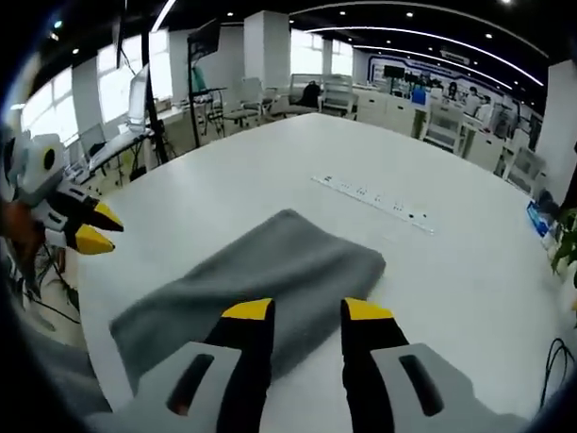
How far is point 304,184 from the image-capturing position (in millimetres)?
506

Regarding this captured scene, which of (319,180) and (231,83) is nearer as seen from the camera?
(319,180)

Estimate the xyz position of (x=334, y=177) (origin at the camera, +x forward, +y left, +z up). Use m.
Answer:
(0.531, -0.125, 0.106)

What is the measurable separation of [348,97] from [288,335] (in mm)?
2828

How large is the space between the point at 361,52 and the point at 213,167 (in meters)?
7.45

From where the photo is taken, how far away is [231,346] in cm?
6.6

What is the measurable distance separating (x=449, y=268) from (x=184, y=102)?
3.20 m

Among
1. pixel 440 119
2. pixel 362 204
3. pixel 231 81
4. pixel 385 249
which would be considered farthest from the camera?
pixel 231 81

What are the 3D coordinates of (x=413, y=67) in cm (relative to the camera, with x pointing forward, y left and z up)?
(416.2, -398.3, 488.2)

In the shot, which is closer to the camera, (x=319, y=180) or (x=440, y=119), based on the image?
(x=319, y=180)

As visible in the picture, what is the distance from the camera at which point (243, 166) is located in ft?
1.96

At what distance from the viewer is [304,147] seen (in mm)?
708

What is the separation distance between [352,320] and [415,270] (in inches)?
11.36

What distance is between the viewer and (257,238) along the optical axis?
13.88 inches

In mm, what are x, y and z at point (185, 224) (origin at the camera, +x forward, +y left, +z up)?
(399, 228, -17)

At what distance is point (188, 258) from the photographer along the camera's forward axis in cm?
32.9

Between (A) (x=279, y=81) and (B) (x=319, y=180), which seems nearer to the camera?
(B) (x=319, y=180)

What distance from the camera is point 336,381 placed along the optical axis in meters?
0.17

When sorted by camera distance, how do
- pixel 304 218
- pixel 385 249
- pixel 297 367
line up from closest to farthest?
pixel 297 367
pixel 385 249
pixel 304 218

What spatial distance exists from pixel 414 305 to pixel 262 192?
0.40 metres

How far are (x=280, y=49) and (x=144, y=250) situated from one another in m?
4.55

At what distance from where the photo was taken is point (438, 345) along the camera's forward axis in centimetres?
18.2

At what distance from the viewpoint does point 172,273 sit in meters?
0.30
